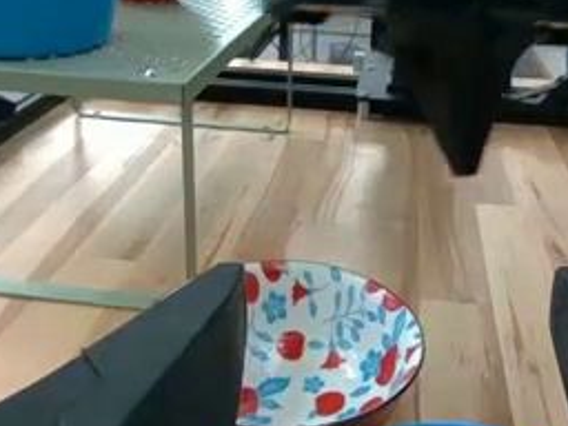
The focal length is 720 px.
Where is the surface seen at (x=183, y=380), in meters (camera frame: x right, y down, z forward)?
(-0.010, 0.017, 0.076)

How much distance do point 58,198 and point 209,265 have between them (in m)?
0.161

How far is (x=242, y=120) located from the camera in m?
0.731

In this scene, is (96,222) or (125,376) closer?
(125,376)

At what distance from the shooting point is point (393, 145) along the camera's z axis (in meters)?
0.675

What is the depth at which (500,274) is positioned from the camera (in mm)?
462

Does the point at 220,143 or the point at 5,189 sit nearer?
the point at 5,189

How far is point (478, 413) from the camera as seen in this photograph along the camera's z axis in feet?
1.126

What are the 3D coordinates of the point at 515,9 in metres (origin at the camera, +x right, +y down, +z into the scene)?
(0.110, -0.096, 0.329)

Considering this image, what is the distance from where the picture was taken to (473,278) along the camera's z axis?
45.6 centimetres

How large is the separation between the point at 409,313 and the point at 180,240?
22.6 centimetres

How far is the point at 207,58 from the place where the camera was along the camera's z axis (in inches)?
15.93

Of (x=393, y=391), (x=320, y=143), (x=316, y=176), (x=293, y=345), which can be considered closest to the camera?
(x=393, y=391)

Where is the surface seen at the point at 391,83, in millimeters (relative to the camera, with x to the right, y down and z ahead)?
(115, -137, 749)

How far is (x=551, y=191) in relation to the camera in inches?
22.83

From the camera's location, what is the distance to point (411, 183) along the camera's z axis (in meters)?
0.593

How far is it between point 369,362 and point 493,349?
0.096m

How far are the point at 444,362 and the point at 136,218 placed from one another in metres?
0.257

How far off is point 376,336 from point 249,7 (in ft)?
1.038

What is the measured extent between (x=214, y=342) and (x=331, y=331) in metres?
0.269

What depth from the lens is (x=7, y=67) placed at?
374 mm

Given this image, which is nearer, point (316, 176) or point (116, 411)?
point (116, 411)

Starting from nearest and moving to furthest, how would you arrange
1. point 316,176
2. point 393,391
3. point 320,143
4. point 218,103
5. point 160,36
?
point 393,391
point 160,36
point 316,176
point 320,143
point 218,103
